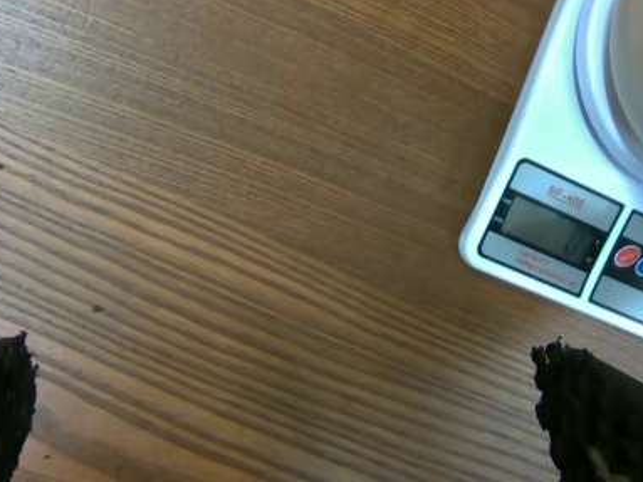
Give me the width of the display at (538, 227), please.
~2.1 cm.
